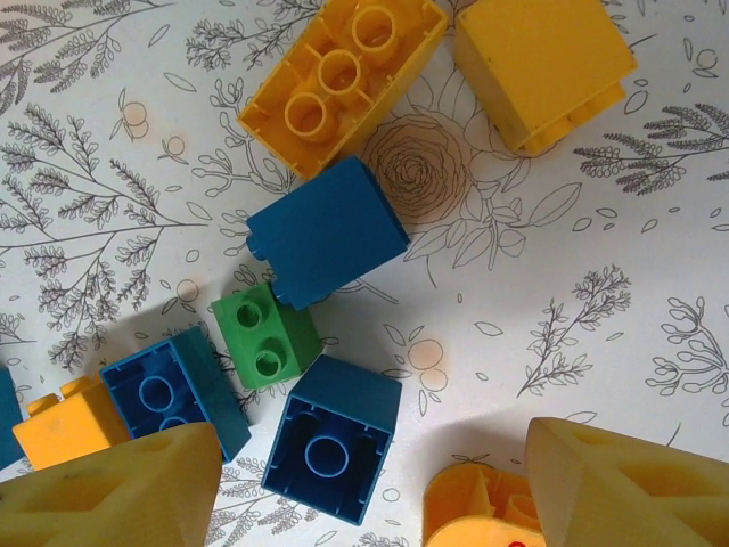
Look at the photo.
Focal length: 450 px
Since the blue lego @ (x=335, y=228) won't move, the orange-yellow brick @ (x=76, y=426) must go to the right in the image to meet it.
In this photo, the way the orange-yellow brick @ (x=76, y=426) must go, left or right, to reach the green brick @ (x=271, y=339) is right.
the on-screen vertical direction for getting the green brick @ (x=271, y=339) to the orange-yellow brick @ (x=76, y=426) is down
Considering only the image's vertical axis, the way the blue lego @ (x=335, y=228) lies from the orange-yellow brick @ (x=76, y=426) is up.
